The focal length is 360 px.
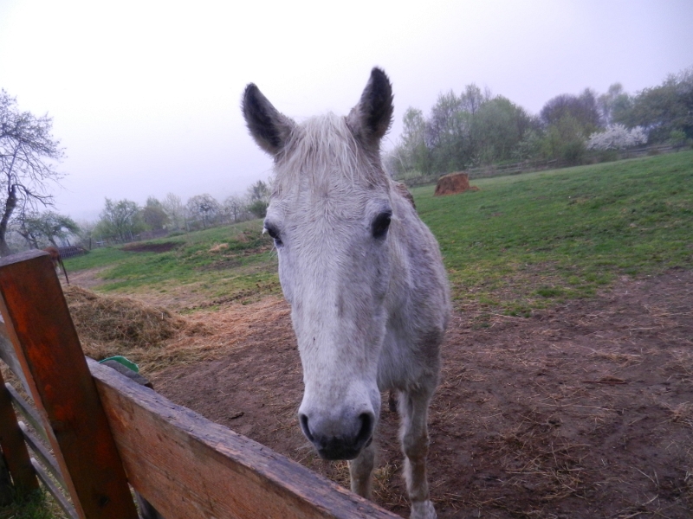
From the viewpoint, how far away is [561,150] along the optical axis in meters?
34.9

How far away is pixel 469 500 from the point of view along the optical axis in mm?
2953

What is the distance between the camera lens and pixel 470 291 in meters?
7.68

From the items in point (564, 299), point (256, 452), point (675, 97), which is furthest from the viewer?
point (675, 97)

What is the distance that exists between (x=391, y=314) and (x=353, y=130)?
1232 mm

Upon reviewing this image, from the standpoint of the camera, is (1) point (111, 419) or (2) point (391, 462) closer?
(1) point (111, 419)

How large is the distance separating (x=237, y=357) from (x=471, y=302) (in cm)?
451

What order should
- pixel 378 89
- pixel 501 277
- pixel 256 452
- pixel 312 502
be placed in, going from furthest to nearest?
pixel 501 277, pixel 378 89, pixel 256 452, pixel 312 502

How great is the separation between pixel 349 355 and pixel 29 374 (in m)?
1.26

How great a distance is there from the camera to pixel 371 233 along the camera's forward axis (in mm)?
1813

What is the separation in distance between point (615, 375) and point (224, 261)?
1543 centimetres

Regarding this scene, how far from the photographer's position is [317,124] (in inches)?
83.4

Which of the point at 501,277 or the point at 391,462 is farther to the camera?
the point at 501,277

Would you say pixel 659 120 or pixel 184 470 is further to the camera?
pixel 659 120

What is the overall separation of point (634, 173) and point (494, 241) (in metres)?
10.9

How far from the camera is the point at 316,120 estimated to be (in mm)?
2164

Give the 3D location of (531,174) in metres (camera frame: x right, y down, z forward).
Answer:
(15.95, -7.36, 31.14)

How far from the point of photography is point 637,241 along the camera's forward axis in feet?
28.5

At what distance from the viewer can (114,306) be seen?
25.8 feet

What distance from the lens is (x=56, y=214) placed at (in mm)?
22797

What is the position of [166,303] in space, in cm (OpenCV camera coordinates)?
(-539, 131, 1084)

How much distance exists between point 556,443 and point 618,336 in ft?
8.38

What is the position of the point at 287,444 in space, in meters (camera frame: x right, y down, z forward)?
(-0.64, 2.00, 3.90)
